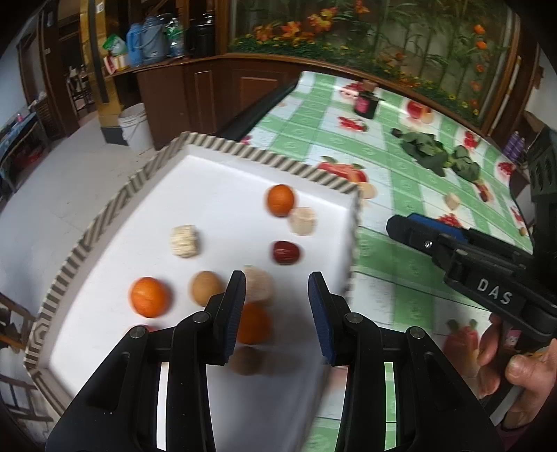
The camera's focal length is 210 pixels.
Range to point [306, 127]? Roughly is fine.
Depth: 36 cm.
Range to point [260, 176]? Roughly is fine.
Depth: 25 cm.
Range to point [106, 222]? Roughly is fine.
Depth: 16 cm.
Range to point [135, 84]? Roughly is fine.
Depth: 123 cm.
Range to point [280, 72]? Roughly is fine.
Depth: 102 cm.
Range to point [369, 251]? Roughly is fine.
Depth: 22 cm.
